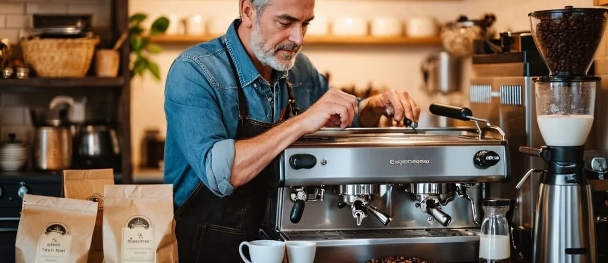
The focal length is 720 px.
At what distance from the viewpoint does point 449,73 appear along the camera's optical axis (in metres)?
4.31

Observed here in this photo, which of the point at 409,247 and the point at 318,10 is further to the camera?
the point at 318,10

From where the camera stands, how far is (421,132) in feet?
6.96

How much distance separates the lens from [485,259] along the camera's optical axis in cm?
171

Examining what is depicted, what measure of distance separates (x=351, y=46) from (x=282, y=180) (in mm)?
2950

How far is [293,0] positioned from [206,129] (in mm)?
432

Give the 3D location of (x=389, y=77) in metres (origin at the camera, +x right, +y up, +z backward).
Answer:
(0.55, 0.35, -4.63)

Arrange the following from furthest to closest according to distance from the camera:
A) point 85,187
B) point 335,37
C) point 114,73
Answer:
point 335,37
point 114,73
point 85,187

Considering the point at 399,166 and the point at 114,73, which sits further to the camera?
the point at 114,73

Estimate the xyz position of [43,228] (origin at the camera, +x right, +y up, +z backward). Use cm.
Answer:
(-57, -21, -158)

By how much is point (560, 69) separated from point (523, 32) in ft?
1.35

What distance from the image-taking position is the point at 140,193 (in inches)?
62.9

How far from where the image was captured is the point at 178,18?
421cm

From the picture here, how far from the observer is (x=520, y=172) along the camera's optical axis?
1953mm

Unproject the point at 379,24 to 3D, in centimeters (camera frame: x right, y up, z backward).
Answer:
(45, 64, -435)

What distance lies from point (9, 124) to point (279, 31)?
2190 millimetres

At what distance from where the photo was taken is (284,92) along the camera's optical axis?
2256mm

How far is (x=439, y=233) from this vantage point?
1877mm

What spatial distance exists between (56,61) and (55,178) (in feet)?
1.80

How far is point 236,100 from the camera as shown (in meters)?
2.04

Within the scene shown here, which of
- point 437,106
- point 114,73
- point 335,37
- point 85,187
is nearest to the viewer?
point 85,187

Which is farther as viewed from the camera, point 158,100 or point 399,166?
point 158,100

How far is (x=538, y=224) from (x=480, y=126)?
0.46 m
